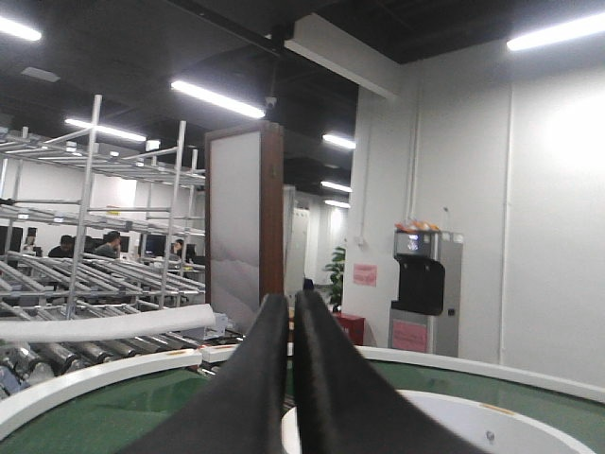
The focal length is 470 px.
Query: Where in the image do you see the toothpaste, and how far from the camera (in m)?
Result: not in frame
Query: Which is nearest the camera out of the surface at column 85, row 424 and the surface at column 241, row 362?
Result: surface at column 241, row 362
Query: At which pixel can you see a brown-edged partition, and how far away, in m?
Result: column 242, row 218, 2.22 meters
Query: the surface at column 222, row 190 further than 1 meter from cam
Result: yes
